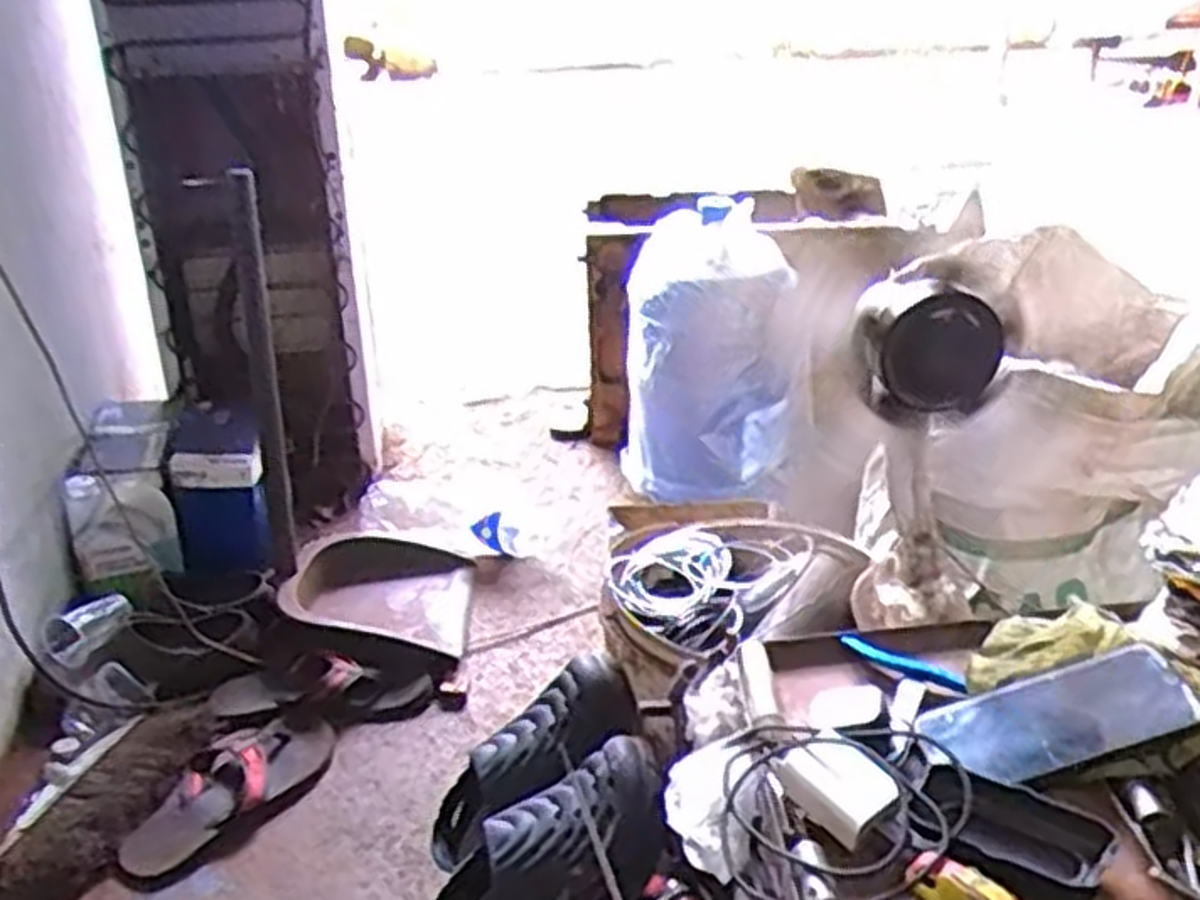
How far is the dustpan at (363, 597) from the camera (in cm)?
156.3
